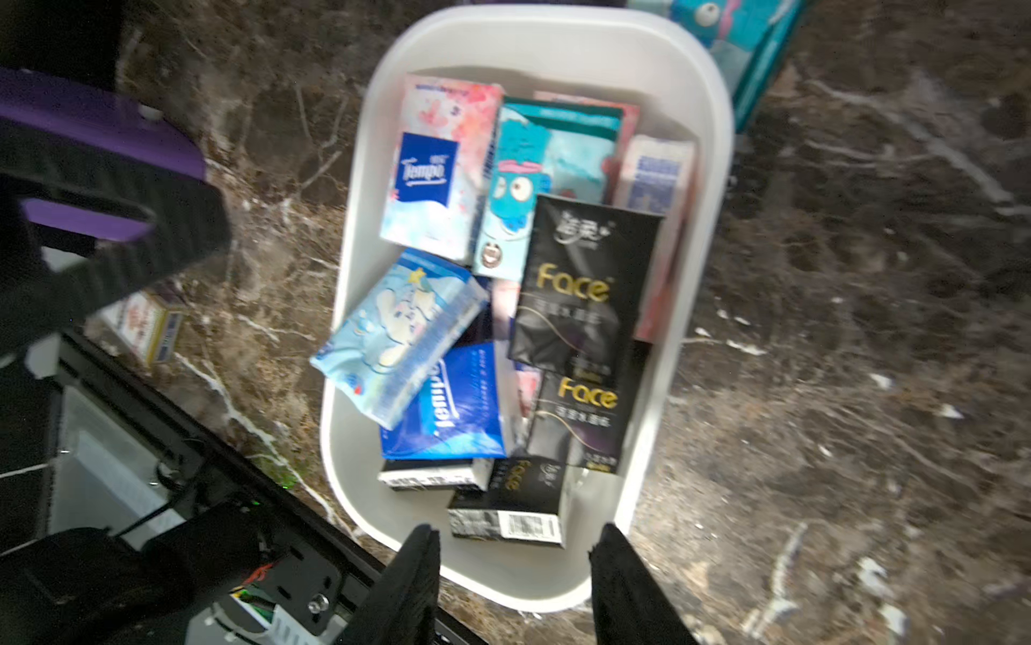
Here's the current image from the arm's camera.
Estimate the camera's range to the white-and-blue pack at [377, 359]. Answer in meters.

0.155 m.

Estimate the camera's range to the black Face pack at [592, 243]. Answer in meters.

0.133 m.

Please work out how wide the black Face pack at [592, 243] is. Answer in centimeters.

4.4 cm.

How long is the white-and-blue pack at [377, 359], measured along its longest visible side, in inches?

2.8 in.

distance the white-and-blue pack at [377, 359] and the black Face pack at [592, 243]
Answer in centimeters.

9.9 cm.

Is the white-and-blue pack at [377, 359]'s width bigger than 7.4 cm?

No.

